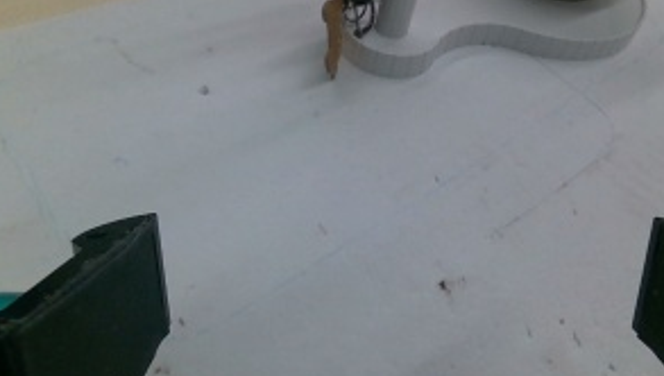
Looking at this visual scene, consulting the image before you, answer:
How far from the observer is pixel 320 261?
0.680 feet

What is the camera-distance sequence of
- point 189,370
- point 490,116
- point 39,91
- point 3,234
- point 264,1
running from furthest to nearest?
point 264,1, point 490,116, point 39,91, point 3,234, point 189,370

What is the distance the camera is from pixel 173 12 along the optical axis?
29.9cm

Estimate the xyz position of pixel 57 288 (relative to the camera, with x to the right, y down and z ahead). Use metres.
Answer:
(-0.035, 0.013, 0.064)

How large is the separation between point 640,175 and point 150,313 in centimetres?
26.8

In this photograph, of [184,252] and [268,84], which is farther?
[268,84]

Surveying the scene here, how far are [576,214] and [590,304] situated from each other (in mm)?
49

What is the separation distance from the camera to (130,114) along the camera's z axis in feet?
0.807

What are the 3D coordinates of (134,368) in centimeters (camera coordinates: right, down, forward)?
(-3.1, 2.9, 7.9)

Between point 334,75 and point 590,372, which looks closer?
point 590,372

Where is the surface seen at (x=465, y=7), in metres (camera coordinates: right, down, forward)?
(0.085, -0.115, 0.315)

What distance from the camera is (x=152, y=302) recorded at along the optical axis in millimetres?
86

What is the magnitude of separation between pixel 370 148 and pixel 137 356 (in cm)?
18.4

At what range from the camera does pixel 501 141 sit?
0.870 feet

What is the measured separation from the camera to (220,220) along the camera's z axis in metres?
0.214

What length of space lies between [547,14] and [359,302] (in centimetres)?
24.5

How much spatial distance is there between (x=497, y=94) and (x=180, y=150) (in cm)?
18.1

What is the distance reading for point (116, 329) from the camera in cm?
7.4

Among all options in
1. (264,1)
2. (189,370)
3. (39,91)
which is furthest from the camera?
(264,1)

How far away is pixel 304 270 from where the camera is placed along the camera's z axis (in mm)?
204

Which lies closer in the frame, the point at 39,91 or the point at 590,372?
the point at 590,372

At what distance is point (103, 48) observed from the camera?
0.894 feet

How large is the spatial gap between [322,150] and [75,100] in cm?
12.3
